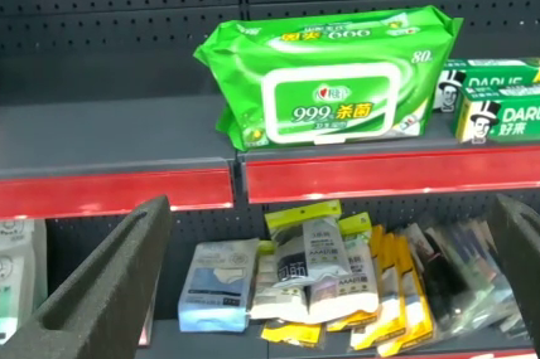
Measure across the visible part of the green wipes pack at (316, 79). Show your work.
Real size ≈ 19.1 cm
Edge pixels: (220, 87), (440, 70)
Size in pixels = √((440 - 220)² + (87 - 70)²) = 221 px
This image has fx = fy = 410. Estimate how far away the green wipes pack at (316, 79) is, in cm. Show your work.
Distance from the camera = focal length × real size / size in pixels = 410 × 19.1 / 221 = 35.4 cm
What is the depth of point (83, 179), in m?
0.39
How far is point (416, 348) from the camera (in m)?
0.76
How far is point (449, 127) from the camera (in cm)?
42.7
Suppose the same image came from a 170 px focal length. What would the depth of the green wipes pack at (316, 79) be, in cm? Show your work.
Distance from the camera = focal length × real size / size in pixels = 170 × 19.1 / 221 = 14.7 cm
